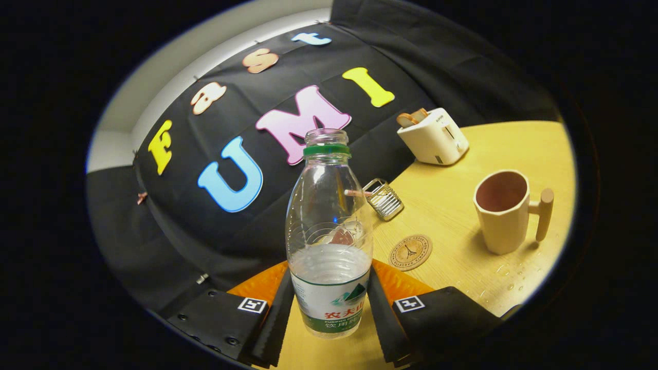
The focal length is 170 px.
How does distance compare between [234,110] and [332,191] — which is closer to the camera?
[332,191]

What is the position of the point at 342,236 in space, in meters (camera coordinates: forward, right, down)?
(0.096, 0.005, 0.030)

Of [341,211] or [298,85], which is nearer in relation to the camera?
[341,211]

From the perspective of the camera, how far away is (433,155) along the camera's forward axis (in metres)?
0.46

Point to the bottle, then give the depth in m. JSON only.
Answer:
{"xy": [329, 241], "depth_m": 0.094}

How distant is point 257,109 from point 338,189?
74.5cm

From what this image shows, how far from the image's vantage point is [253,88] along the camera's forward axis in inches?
23.45

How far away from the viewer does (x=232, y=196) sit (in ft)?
2.06

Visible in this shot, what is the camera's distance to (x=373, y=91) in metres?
0.67

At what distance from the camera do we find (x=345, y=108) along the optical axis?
65.3cm

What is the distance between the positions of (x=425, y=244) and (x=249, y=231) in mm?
678

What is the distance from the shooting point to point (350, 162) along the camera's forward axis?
0.67 metres

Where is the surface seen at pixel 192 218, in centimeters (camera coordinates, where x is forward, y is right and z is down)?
(61.5, -72.0, 15.3)

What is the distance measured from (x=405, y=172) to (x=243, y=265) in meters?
0.91

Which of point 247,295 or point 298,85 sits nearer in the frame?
point 247,295

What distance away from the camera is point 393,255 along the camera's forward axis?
311 millimetres

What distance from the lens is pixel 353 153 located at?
2.200 ft

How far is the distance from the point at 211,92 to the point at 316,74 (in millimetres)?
591
